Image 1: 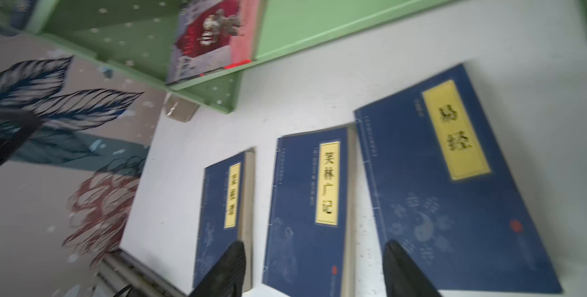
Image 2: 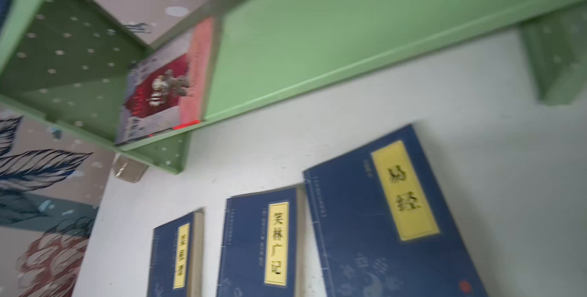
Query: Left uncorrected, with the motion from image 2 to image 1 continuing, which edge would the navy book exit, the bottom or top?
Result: top
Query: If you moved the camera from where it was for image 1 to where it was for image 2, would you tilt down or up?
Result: up
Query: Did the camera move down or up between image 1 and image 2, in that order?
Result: up
